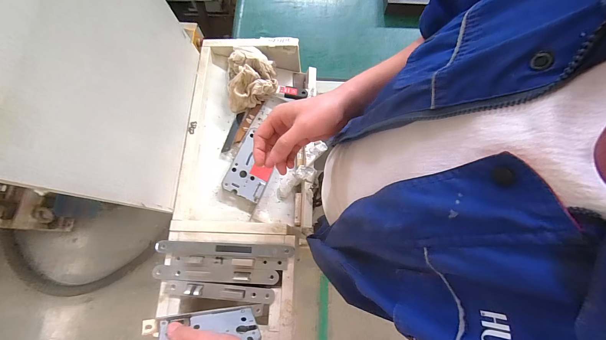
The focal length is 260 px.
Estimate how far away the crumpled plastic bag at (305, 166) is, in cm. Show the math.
Edges: (324, 142), (280, 199)
Physical size ≈ 14.8 cm
Size in the image = √((324 - 280)² + (199 - 142)²) = 72 px
Depth = focal length × physical size / size in the image = 260 × 14.8 / 72 = 53.4 cm
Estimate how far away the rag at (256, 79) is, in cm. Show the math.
Edges: (244, 46), (244, 111)
Physical size ≈ 13.3 cm
Size in the image = 111 - 46 = 65 px
Depth = focal length × physical size / size in the image = 260 × 13.3 / 65 = 53.2 cm
